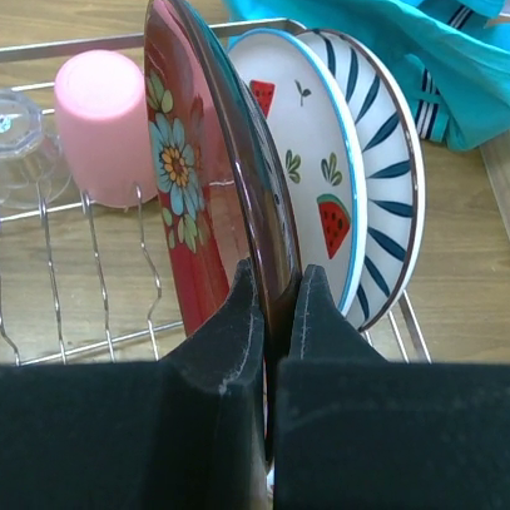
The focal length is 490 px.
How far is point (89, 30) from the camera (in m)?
0.459
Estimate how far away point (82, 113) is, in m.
0.294
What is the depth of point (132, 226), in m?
0.408
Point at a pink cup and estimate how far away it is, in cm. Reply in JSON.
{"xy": [99, 89], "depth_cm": 29.7}
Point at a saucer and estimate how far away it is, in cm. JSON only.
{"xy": [300, 99], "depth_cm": 28.8}
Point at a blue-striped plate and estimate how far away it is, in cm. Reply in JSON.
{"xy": [375, 99], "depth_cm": 27.8}
